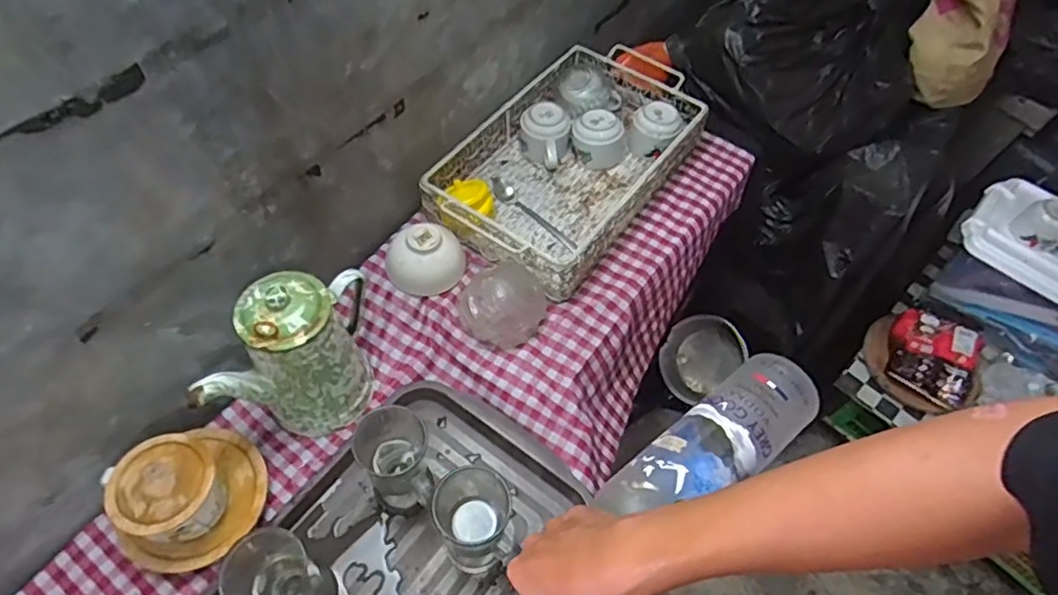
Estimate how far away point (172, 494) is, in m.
0.617
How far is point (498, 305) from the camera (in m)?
0.779
